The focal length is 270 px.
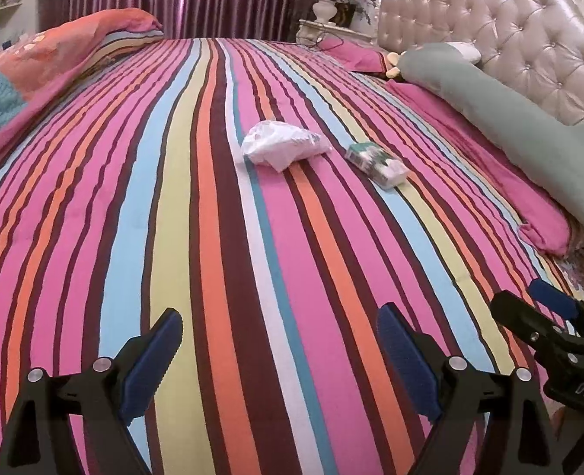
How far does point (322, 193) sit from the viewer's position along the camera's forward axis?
0.27 m

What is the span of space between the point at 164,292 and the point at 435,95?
76.6cm

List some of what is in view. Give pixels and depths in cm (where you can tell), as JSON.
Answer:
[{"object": "tufted headboard", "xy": [517, 38]}, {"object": "crumpled white plastic wrapper", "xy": [282, 147], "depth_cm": 25.1}, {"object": "long green pillow", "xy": [517, 125]}]

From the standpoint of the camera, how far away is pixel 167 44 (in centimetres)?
85.0

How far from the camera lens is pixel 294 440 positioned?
0.12 meters

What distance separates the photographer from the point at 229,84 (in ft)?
1.52

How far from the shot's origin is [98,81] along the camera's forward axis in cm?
44.0

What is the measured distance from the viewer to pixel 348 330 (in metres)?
0.18

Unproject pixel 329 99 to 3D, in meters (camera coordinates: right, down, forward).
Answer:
(0.080, -0.282, 0.492)

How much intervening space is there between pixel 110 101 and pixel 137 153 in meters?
0.23

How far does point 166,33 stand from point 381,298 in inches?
108.38

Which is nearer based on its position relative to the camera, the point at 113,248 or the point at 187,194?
the point at 113,248

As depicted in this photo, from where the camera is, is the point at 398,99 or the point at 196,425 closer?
the point at 196,425

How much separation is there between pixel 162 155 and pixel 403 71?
2.751 feet

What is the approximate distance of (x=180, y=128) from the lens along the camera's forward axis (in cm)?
31.6

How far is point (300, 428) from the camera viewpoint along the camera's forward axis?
128 mm

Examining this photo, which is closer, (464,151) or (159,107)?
(159,107)

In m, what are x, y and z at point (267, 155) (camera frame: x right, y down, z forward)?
(-0.023, -0.081, 0.254)
